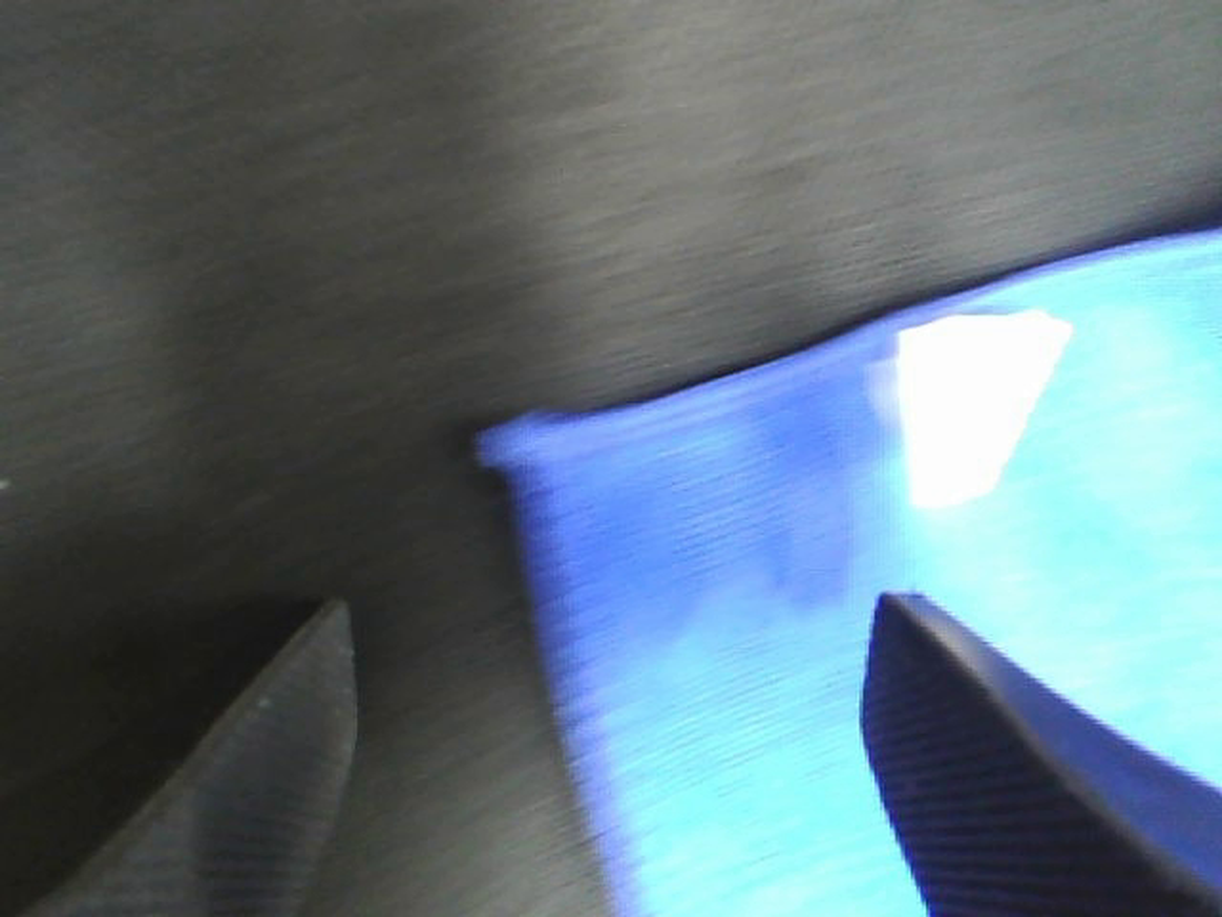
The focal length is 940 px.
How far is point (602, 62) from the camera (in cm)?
12.3
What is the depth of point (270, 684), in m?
0.093
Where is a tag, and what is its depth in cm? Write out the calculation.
Location: (974, 402)
Edge pixels: (979, 313), (991, 489)
Apparent span = √((991 - 979)² + (489 - 313)²) = 176 px
Physical span ≈ 2.8 cm
Depth = focal length · physical span / apparent span = 940 · 2.8 / 176 = 15.0 cm
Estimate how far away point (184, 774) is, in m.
0.077
